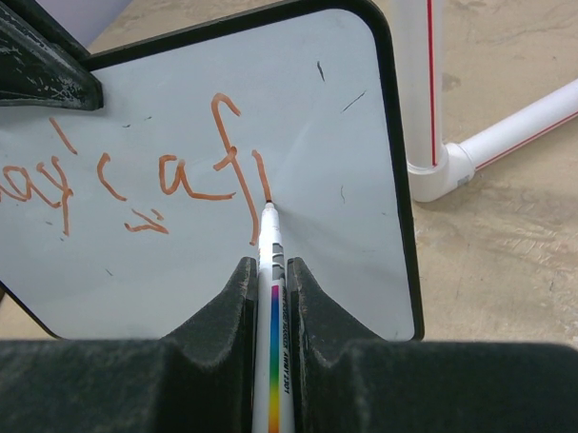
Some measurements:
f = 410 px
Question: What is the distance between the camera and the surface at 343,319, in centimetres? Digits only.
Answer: 10.1

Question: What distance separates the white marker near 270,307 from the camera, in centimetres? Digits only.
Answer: 11.9

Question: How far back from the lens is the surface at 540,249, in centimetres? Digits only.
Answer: 28.6

